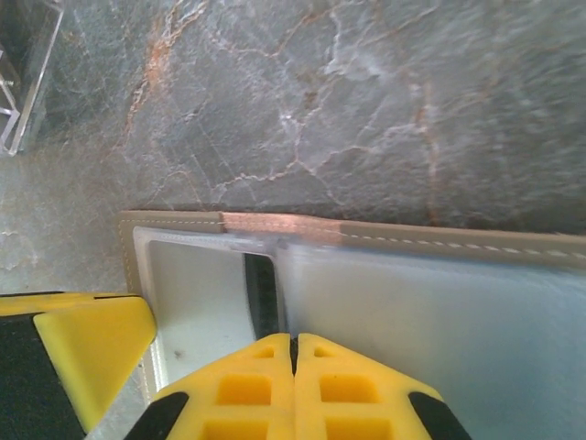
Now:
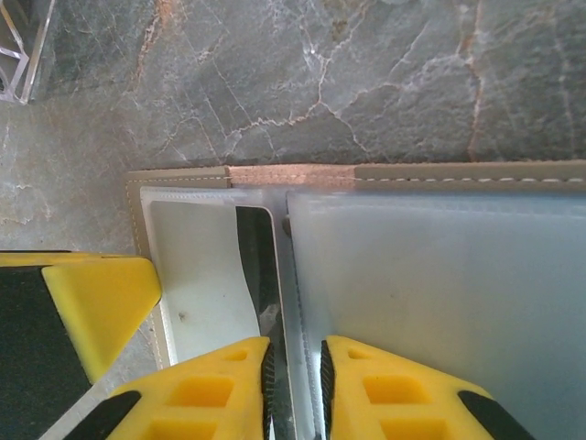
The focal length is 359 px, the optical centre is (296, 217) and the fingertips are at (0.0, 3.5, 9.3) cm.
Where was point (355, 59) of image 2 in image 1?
[326, 124]
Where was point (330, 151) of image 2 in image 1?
[308, 204]
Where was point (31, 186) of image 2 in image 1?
[17, 233]
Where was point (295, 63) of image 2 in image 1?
[273, 126]
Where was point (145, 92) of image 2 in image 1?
[133, 147]
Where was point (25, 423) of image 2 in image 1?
out of view
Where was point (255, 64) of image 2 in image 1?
[236, 126]
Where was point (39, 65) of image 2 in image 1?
[30, 119]
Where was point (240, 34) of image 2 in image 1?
[222, 99]
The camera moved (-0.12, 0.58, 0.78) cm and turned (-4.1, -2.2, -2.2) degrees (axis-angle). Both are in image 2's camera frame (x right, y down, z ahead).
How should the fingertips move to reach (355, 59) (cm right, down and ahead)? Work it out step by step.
In image 1: (326, 124)
Lens distortion: small
With the camera's turn undone = (326, 124) rotated by (4.1, 2.2, 2.2) degrees = (345, 97)
Shift in y = 97 - 59 = 38 px
Pixels from centre = 97 - 217 = -120 px
Depth = (focal length * move down - pixels from centre * move ahead) / shift = (359 * 0.58 - (-120) * 0.78) / 38 = (208.22 - (-93.6)) / 38 = 301.82 / 38 = 7.9 cm
Right of the camera = (x - centre x) * depth / focal length = (355 - 296) * 7.9 / 359 = 1.3 cm
Down from the camera = (y - centre y) * depth / focal length = (59 - 217) * 7.9 / 359 = -3.5 cm
From the fingertips = (right, down, depth) - fingertips = (1.3, -3.5, 7.9) - (0.0, 3.5, 9.3) = (1.3, -7.0, -1.4) cm
Would closing now pinch that exact spot? no
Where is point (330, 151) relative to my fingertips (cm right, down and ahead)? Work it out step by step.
In image 1: (308, 204)
Lens distortion: small
With the camera's turn undone = (308, 204) rotated by (4.1, 2.2, 2.2) degrees = (323, 179)
Shift in y = 179 - 151 = 28 px
Pixels from centre = 179 - 217 = -38 px
Depth = (focal length * move down - pixels from centre * move ahead) / shift = (359 * 0.58 - (-38) * 0.78) / 28 = (208.22 - (-29.64)) / 28 = 237.86 / 28 = 8.5 cm
Right of the camera = (x - centre x) * depth / focal length = (330 - 296) * 8.5 / 359 = 0.8 cm
Down from the camera = (y - centre y) * depth / focal length = (151 - 217) * 8.5 / 359 = -1.6 cm
From the fingertips = (right, down, depth) - fingertips = (0.8, -1.6, 8.5) - (0.0, 3.5, 9.3) = (0.8, -5.1, -0.8) cm
Would closing now pinch that exact spot? no
